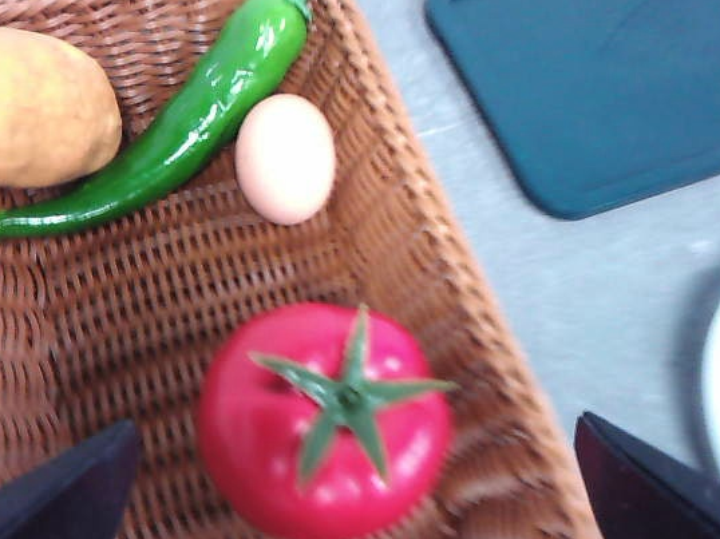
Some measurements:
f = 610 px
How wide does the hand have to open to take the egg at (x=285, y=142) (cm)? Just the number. 4.2
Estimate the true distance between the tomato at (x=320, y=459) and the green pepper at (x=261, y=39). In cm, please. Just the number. 18.1
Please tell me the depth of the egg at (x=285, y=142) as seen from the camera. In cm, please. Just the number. 25.1
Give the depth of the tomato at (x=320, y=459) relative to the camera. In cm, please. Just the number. 17.1
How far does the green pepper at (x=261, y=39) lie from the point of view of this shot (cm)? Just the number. 26.1
